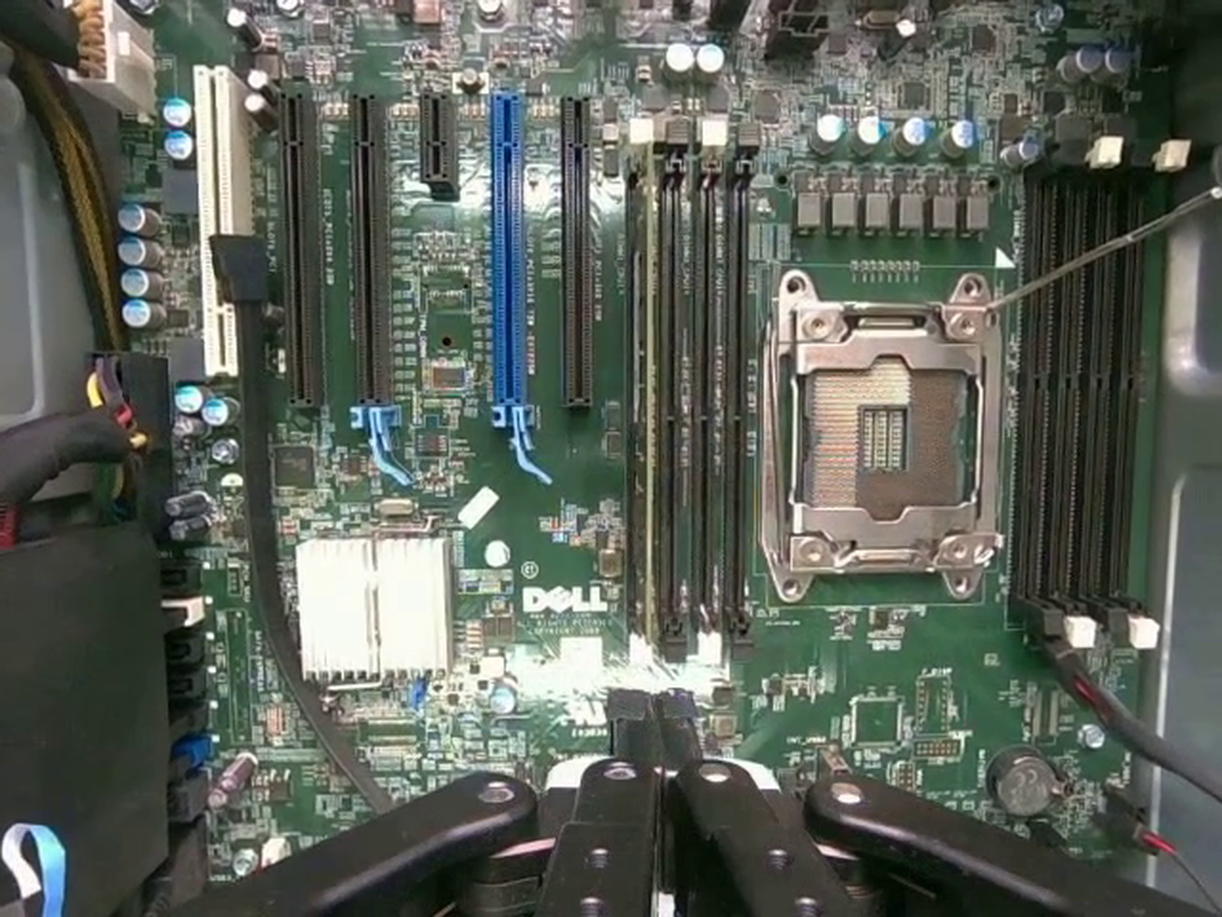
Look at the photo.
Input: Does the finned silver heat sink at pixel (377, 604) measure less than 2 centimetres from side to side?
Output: No
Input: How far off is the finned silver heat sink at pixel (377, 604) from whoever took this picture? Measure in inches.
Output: I'd say 8.9 inches.
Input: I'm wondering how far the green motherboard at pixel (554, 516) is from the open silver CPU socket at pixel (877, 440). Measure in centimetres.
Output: Somewhere around 10.4 centimetres.
